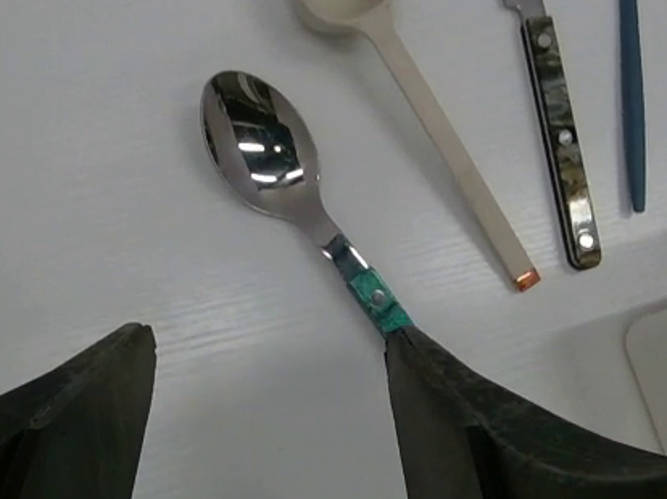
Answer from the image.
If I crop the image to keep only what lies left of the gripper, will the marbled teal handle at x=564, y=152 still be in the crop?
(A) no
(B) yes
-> A
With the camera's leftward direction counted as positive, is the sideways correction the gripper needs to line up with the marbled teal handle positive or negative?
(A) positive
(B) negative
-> B
